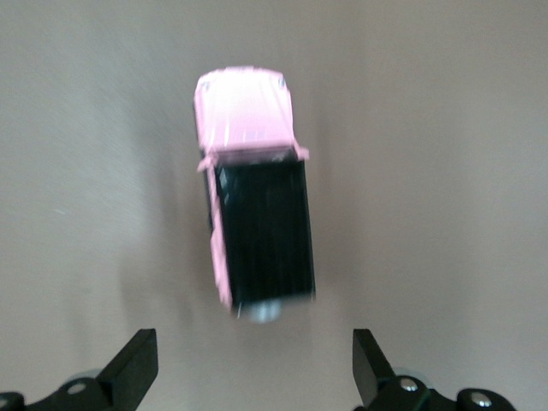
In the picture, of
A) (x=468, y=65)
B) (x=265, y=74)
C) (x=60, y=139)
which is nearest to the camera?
(x=265, y=74)

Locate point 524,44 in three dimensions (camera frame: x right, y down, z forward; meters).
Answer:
(0.173, -0.115, 0.231)

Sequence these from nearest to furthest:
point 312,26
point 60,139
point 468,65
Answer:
point 60,139 → point 312,26 → point 468,65

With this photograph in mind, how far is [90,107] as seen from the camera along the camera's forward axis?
0.176 metres

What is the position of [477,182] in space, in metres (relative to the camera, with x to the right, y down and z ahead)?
(0.143, -0.019, 0.234)

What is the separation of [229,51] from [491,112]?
184 mm

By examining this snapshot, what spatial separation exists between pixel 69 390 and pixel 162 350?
0.100 meters

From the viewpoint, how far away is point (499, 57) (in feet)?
0.747

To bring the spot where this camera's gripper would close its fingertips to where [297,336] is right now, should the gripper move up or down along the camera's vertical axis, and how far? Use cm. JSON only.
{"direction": "down", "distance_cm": 2.0}

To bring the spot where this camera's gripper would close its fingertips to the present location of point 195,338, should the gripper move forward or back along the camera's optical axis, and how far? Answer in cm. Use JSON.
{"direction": "forward", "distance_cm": 3.7}

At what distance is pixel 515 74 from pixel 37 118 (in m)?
0.303

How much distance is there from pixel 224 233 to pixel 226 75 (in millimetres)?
66

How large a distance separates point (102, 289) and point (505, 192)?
0.911ft

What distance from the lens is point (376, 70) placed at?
0.209m

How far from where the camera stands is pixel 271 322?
211mm

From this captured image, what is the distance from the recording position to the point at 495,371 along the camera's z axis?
10.06 inches

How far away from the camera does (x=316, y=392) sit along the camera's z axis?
8.79 inches

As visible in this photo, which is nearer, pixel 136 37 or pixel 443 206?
pixel 136 37

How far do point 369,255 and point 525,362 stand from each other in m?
0.168

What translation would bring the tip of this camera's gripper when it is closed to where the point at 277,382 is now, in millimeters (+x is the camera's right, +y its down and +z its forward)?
(11, 51, 52)

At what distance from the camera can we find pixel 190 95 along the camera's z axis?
0.186 metres

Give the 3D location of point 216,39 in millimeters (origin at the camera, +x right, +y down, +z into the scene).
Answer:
(-34, -96, 186)

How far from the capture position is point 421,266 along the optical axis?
231mm

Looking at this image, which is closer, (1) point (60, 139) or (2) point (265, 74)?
(2) point (265, 74)

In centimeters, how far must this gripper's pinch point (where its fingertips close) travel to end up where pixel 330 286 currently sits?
7.1

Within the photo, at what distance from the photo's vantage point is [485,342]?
25.1cm

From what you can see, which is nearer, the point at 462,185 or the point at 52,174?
the point at 52,174
